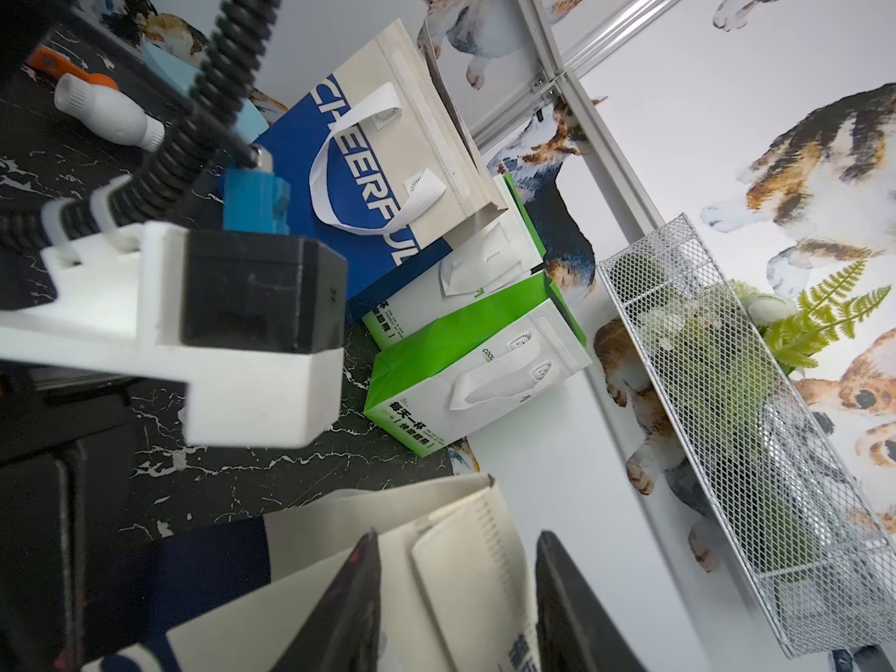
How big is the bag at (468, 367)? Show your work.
True size ≈ 26.1 cm
Edge pixels: (374, 421), (568, 311)
Size in pixels = √((568 - 374)² + (421 - 311)²) = 223 px
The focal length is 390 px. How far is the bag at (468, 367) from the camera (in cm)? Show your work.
Depth = focal length · true size / size in pixels = 390 · 26.1 / 223 = 45.6 cm
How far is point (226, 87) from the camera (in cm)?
8.5
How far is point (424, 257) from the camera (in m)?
0.413
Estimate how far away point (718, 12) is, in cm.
59.1
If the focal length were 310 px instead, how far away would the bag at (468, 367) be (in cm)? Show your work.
Depth = focal length · true size / size in pixels = 310 · 26.1 / 223 = 36.3 cm
